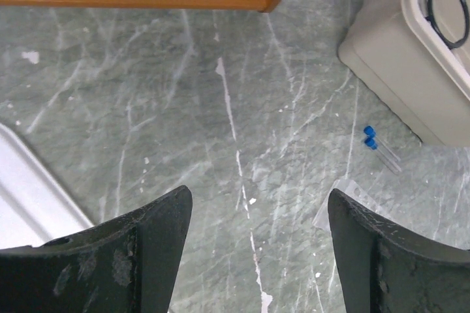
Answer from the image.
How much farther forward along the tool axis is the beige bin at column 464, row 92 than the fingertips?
Estimated 184 mm.

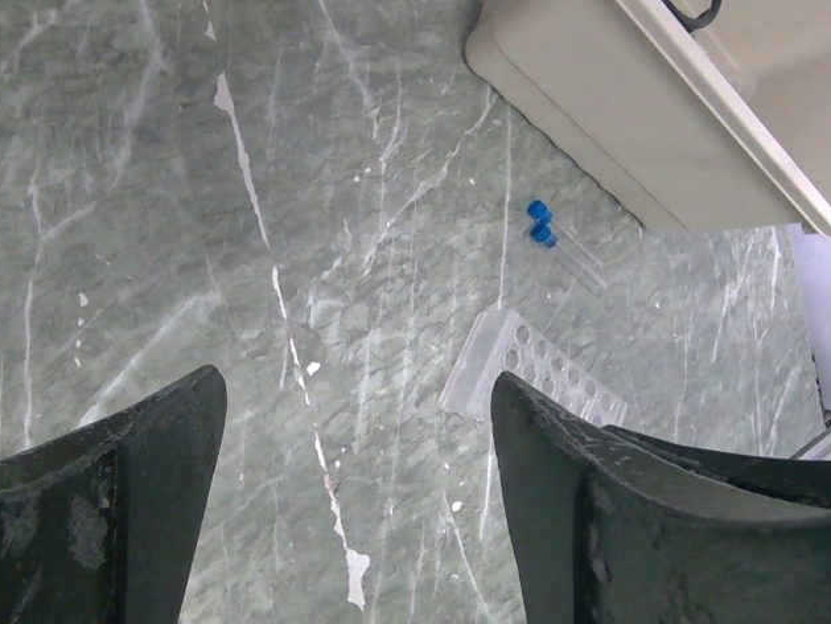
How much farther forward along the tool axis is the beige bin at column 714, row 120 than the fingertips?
Estimated 221 mm.

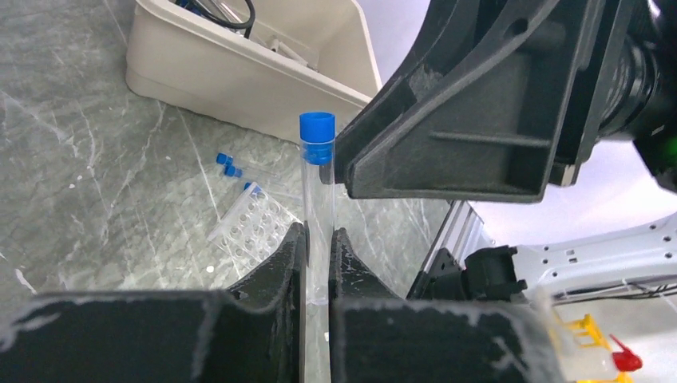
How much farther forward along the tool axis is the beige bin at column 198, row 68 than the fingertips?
Estimated 233 mm.

